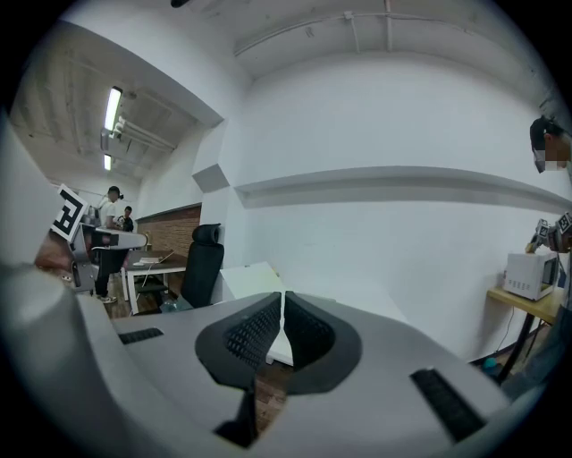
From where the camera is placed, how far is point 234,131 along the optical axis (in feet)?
3.358

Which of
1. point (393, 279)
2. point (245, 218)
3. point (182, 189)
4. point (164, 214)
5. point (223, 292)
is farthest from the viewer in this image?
point (164, 214)

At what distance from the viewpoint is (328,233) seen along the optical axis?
857 mm

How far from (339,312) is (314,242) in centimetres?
83.3

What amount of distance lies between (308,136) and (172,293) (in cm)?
279.7

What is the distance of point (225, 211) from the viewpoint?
101.1 centimetres

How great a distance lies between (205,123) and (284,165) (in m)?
1.024

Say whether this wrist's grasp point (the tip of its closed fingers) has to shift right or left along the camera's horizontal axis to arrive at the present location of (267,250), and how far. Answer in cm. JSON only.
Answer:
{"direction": "left", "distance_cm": 14.5}

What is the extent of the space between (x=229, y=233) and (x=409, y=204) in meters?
1.278

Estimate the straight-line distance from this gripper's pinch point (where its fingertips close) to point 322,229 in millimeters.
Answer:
808

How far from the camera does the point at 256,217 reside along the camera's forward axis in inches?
43.41

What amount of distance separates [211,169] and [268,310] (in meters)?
1.189

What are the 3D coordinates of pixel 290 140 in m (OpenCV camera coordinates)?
(0.025, -0.610, 0.863)

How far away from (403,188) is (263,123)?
119.5cm

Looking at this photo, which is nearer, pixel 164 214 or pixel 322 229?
pixel 322 229

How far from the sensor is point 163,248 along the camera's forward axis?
1.988 meters

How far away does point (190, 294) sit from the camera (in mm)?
852

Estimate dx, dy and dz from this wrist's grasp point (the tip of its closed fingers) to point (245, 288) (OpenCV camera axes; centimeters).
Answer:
(-15.3, 18.1, 36.8)

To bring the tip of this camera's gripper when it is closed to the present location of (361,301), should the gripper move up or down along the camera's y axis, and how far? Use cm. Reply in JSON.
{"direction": "down", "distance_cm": 40.1}

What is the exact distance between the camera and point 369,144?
2.116 feet

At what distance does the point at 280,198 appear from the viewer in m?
1.032

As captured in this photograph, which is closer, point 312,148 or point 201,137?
point 312,148

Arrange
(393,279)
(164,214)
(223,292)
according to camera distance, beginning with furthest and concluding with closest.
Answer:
(164,214), (223,292), (393,279)

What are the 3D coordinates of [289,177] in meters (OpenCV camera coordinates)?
(0.011, -0.327, 0.865)

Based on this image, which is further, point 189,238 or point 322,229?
point 189,238

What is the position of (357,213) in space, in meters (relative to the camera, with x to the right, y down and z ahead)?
(0.440, -0.086, 0.797)

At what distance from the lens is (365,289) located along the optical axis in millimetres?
721
